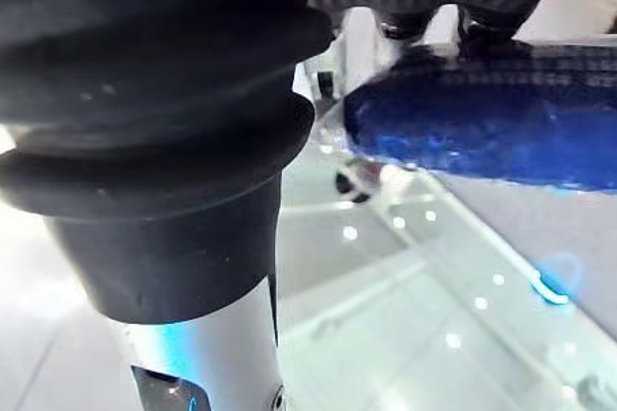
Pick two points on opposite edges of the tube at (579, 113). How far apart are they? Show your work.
Real span ≈ 2.9 cm
Edge pixels: (579, 40), (579, 189)
Span in the image = 189 − 40 = 149 px
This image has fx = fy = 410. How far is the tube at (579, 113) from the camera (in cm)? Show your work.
Distance = focal length × real span / span in the image = 410 × 2.9 / 149 = 8.0 cm
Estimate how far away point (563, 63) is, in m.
0.079
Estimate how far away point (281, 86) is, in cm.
5.9
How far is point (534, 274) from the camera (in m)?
0.624
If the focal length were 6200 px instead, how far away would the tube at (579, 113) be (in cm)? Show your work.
Distance = focal length × real span / span in the image = 6200 × 2.9 / 149 = 120.7 cm
